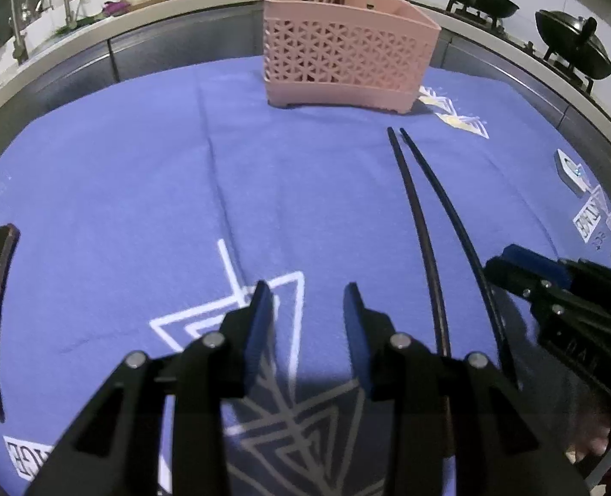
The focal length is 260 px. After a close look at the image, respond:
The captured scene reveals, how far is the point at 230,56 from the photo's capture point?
1.749 ft

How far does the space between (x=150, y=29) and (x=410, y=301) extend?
67.1 centimetres

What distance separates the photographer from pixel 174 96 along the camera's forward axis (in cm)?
22.8

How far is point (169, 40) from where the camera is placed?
39.6 centimetres

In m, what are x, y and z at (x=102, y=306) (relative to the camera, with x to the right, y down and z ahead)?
(-0.114, 0.035, 0.113)

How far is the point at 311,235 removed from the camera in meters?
0.151

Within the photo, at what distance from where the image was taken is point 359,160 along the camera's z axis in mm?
188

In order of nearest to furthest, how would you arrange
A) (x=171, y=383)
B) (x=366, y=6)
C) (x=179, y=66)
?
(x=171, y=383) < (x=366, y=6) < (x=179, y=66)

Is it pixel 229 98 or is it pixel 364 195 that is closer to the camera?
pixel 364 195

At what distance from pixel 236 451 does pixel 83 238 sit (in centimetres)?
15.9

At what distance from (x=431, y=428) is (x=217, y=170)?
181 mm

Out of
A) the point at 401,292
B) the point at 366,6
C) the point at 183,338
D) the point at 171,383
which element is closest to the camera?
the point at 171,383

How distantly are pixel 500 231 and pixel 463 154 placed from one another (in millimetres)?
92

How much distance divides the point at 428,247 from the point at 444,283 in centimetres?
2.5

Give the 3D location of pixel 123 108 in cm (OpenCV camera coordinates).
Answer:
(-21.3, -15.7, 21.8)

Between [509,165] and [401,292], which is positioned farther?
[509,165]

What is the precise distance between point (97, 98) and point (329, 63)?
33.5 cm

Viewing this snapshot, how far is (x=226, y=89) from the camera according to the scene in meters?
0.238

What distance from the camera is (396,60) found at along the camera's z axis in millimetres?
186

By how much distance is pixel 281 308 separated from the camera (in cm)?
12.7

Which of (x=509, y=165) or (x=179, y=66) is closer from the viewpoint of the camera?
(x=509, y=165)

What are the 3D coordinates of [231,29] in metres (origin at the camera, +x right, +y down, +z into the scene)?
(-0.188, -0.542, 0.470)

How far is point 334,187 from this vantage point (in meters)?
0.171
